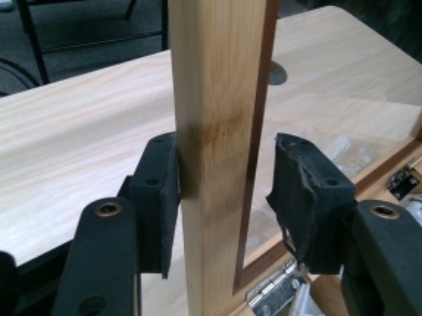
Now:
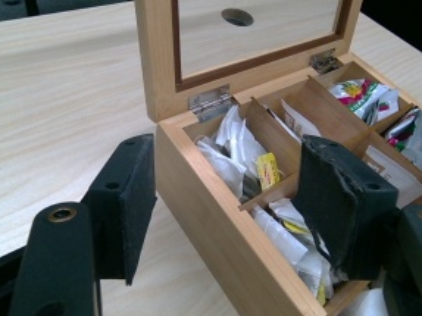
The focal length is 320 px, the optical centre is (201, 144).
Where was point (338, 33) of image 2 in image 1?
[421, 138]
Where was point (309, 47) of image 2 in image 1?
[388, 169]
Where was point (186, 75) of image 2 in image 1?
[242, 264]
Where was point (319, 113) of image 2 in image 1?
hidden
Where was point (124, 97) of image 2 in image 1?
hidden
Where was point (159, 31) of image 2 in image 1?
[218, 257]
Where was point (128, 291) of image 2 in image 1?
out of view
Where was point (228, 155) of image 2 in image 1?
out of view
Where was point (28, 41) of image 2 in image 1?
[20, 132]
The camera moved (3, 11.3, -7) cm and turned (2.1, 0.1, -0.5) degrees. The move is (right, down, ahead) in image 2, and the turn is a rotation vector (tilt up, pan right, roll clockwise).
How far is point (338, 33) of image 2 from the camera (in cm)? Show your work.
Same point in image 1: (421, 138)
Lens distortion: small
Without the rotation = (421, 138) rotated by (-2.1, -0.1, 0.5) degrees = (420, 152)
Parallax in y = 152 - 33 = 119 px
Pixels from centre = 152 - 144 = 8 px
Depth = (focal length * move down - pixels from centre * move ahead) / parallax = (320 * 11.3 - 8 * (-7)) / 119 = (3616 - (-56)) / 119 = 3672 / 119 = 30.9 cm
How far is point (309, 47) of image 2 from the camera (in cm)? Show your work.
Same point in image 1: (388, 169)
Lens distortion: small
Without the rotation = (388, 169) rotated by (-2.1, -0.1, 0.5) degrees = (388, 182)
Parallax in y = 182 - 47 = 135 px
Pixels from centre = 182 - 144 = 38 px
Depth = (focal length * move down - pixels from centre * move ahead) / parallax = (320 * 11.3 - 38 * (-7)) / 135 = (3616 - (-266)) / 135 = 3882 / 135 = 28.8 cm
